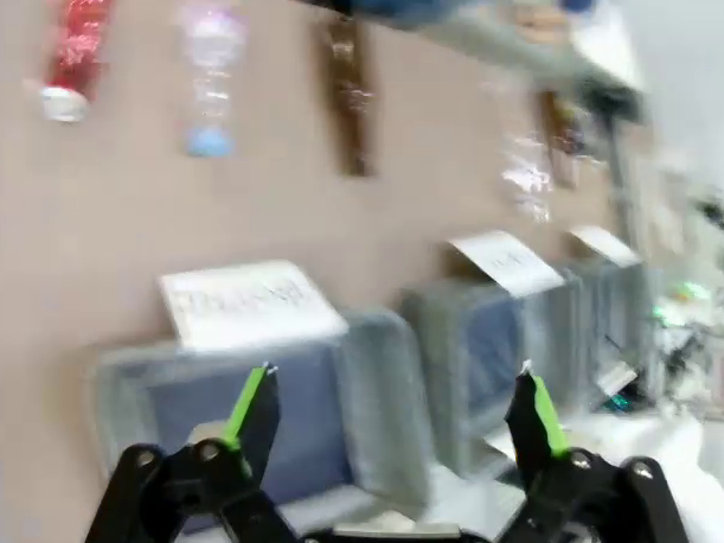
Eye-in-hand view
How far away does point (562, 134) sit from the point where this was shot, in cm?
approx. 73.3 centimeters
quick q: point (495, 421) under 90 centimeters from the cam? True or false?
true
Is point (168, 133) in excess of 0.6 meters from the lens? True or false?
false
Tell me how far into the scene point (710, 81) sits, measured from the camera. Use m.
approx. 1.899 meters
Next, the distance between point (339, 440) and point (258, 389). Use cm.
approx. 36.6 centimeters
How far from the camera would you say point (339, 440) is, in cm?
approx. 45.5 centimeters
